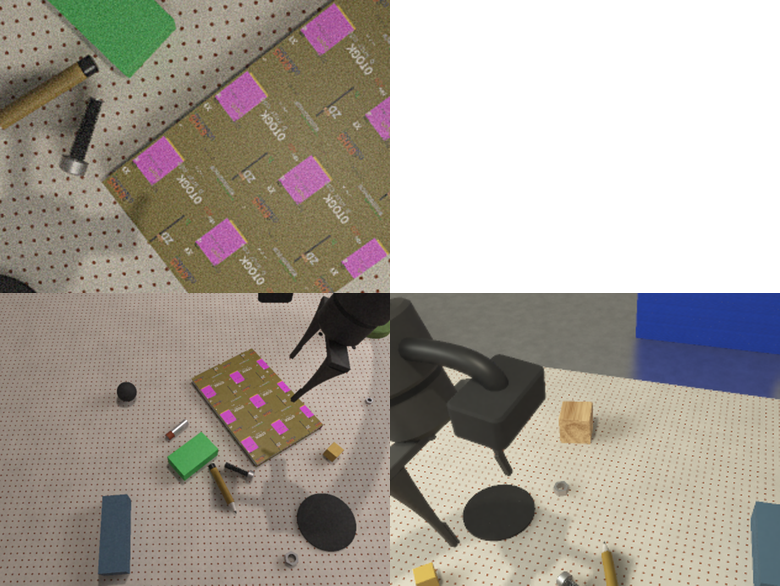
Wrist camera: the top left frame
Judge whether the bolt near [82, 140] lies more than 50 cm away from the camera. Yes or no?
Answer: no
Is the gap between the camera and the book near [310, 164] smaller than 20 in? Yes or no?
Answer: yes
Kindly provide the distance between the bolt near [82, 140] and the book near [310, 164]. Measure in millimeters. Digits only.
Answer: 155
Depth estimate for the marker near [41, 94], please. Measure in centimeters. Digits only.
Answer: 30.2
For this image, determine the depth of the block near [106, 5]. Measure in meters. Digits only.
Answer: 0.286
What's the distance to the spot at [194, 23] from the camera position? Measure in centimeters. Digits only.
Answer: 31.2
